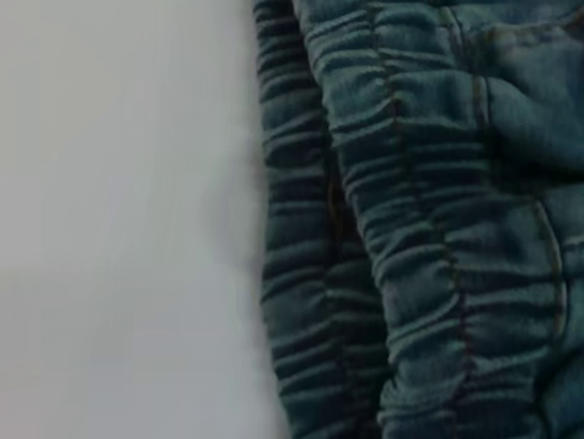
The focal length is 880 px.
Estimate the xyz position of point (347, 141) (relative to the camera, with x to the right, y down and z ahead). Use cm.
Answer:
(1.5, -2.1, 23.5)

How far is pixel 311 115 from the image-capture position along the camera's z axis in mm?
249

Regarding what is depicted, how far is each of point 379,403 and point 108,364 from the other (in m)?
0.071

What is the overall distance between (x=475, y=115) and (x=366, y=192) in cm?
3.5

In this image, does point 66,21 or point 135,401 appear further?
point 66,21

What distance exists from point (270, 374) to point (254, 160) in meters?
0.061

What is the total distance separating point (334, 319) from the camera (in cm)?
22.8

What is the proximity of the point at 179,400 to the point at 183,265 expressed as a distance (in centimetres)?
3.6

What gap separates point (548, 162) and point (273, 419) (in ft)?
0.319

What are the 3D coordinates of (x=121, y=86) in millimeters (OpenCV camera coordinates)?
(-49, -38, 259)

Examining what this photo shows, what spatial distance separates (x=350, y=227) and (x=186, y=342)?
0.174 feet

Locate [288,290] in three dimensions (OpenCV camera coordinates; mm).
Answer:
(-1, 19, 233)

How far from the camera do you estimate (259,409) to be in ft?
0.740

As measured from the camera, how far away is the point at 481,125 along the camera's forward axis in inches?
9.12

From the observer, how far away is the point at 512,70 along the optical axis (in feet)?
0.800

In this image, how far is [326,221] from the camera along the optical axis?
0.783 ft

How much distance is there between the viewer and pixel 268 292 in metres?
0.234

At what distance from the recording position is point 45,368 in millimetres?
230

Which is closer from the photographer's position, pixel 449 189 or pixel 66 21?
pixel 449 189

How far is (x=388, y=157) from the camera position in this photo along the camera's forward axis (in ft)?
0.762
